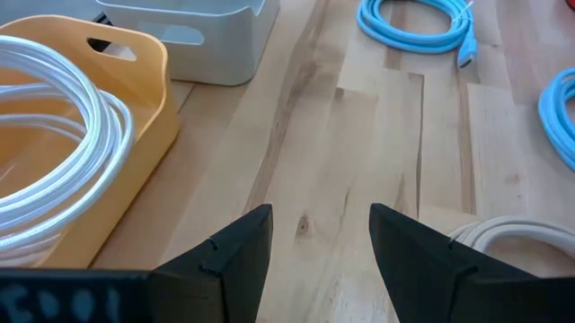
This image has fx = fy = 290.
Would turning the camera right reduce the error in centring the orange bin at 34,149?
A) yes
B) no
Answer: B
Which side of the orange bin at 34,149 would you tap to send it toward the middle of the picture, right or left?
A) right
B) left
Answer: B
